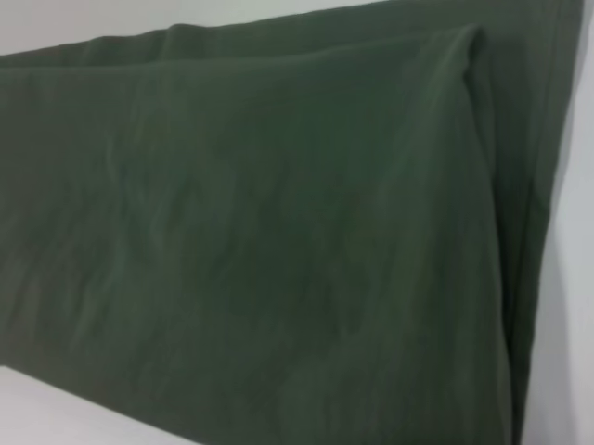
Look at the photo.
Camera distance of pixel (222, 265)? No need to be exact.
29 centimeters

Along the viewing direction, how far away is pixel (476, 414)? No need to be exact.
21 centimeters

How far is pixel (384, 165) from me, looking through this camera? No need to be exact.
28 centimeters

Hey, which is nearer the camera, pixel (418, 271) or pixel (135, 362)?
pixel (418, 271)

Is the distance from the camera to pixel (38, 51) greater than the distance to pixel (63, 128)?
yes

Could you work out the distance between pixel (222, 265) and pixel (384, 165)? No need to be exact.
10 centimeters

